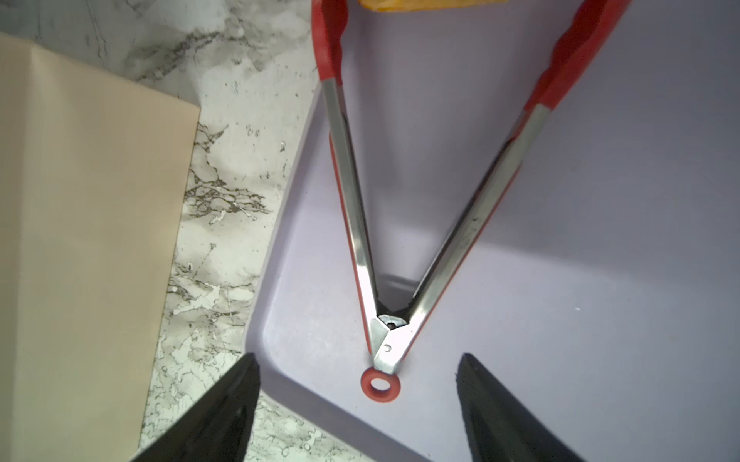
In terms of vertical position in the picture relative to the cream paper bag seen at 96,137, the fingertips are further down.
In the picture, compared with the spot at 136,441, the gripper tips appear higher.
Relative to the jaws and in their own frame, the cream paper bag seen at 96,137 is 13.0 centimeters left, 6.7 centimeters up and 6.7 centimeters forward.
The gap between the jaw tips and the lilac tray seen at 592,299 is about 12.4 centimeters.
